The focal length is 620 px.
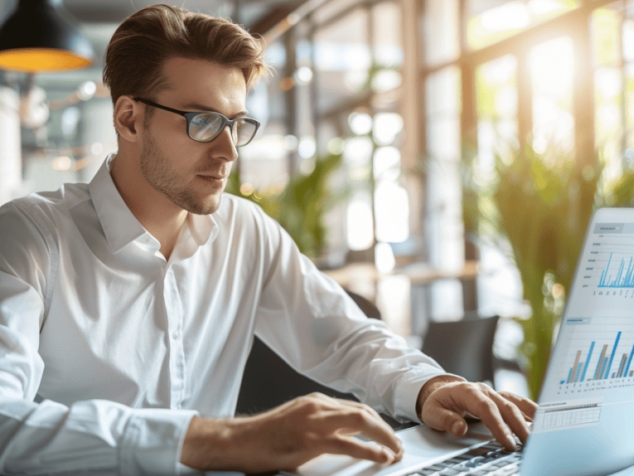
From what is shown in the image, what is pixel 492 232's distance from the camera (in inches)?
145

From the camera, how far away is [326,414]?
790 millimetres

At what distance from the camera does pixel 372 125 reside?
21.9ft

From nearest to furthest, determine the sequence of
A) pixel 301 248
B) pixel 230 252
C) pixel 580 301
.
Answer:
1. pixel 580 301
2. pixel 230 252
3. pixel 301 248

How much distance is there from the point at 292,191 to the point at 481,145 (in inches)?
76.2

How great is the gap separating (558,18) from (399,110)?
256cm

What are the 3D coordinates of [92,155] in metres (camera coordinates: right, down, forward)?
(-2.61, -0.96, 7.19)

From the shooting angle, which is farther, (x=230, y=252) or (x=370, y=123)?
(x=370, y=123)

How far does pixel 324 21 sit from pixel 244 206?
638 cm

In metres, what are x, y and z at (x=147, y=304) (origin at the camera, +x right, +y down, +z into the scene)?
(-0.37, 0.15, 1.37)

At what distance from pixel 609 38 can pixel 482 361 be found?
2712mm

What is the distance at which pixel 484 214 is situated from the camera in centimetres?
363

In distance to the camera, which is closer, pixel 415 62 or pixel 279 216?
pixel 279 216

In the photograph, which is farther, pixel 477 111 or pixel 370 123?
pixel 370 123

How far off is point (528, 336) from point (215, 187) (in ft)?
8.39

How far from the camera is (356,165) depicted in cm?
627

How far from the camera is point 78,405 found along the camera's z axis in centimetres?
84

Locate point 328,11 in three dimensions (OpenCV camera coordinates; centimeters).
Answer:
(14, -273, 748)

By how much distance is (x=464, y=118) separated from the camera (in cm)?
580

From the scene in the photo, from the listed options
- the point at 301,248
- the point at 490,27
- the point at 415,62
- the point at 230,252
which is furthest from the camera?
the point at 415,62

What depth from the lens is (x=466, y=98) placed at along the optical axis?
5.70 m

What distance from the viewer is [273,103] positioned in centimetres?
754

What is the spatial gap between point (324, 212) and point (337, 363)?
3.12 metres
